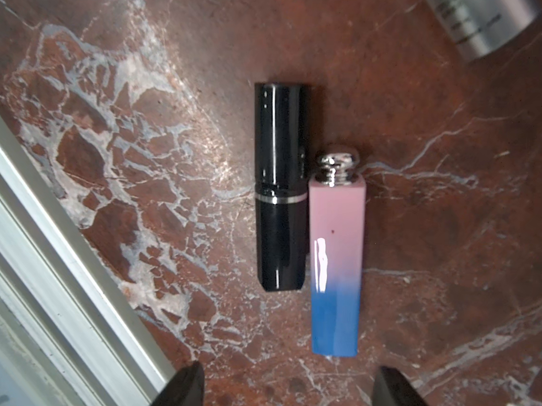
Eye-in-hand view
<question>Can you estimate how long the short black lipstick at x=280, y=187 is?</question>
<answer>74 mm.</answer>
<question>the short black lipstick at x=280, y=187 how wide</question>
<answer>20 mm.</answer>
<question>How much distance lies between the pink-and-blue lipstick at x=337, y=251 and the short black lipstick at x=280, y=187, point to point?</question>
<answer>31 mm.</answer>
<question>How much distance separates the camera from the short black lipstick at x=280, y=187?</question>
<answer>117 mm.</answer>
